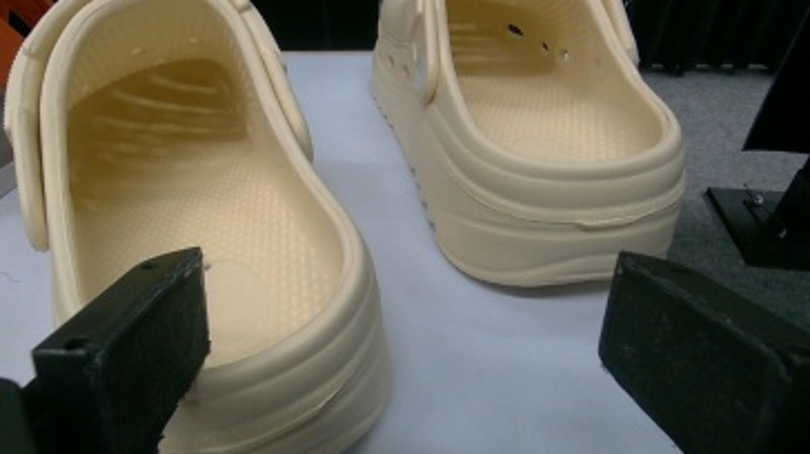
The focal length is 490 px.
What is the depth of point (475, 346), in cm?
16.1
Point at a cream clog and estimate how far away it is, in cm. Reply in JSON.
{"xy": [219, 263], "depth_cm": 15.5}
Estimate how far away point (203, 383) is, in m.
0.098
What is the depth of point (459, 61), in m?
0.304
